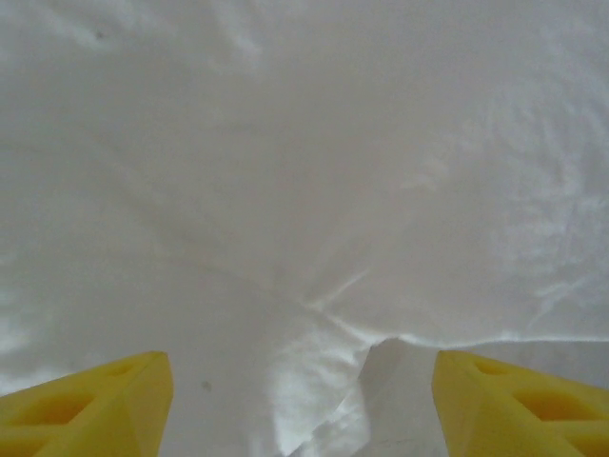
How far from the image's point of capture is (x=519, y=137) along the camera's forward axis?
10.69 inches

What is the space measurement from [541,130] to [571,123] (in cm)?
3.9

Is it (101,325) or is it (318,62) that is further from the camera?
(318,62)

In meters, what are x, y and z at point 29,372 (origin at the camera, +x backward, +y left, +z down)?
(-0.153, 0.112, 0.059)

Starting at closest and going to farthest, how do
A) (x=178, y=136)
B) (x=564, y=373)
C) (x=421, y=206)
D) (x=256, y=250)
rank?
(x=178, y=136), (x=256, y=250), (x=421, y=206), (x=564, y=373)

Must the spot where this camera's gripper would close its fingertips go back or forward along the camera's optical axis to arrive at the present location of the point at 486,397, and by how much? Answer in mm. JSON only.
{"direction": "back", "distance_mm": 24}

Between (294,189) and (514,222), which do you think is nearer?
(294,189)

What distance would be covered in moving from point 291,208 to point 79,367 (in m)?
0.122

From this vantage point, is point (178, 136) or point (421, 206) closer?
point (178, 136)

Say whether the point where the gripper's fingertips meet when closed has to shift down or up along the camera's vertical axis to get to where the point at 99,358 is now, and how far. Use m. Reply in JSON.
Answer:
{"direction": "down", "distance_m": 0.022}

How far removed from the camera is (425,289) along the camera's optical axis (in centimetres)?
24.4

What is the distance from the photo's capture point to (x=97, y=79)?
154 millimetres

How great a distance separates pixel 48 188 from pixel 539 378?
0.174 metres

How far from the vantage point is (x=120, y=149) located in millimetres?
160

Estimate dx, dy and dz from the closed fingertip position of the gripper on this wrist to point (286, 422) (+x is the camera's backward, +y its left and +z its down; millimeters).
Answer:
(-114, 8, 72)

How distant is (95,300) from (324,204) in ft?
0.394

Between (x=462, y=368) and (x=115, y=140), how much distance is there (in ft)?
0.508

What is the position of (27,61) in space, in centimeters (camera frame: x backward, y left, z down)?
(-14.4, 10.6, -6.5)

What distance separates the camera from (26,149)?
14.6 cm

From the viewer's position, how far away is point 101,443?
64 mm

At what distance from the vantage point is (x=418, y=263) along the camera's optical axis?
239mm

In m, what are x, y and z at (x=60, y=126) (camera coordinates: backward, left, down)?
(-0.150, 0.097, -0.042)

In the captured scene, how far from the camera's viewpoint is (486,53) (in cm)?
25.0

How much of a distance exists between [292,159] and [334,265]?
63mm

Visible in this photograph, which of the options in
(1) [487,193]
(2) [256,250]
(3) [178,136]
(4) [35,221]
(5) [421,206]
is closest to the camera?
(4) [35,221]

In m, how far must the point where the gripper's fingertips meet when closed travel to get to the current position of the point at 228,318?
0.102

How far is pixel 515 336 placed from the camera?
0.956ft
